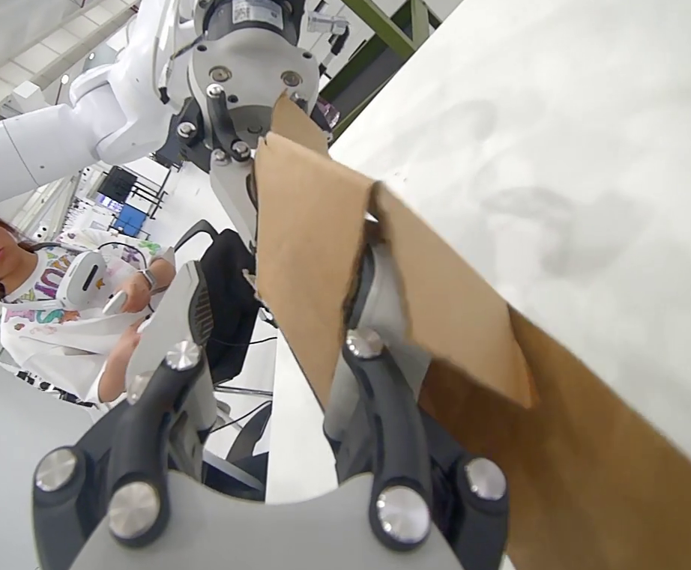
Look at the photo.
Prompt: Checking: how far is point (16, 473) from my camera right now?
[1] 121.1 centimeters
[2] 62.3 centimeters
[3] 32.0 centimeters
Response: 3

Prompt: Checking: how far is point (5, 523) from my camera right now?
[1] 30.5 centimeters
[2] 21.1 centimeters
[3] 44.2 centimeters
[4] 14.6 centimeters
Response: 1

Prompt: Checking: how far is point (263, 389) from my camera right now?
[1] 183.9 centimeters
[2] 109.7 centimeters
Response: 2

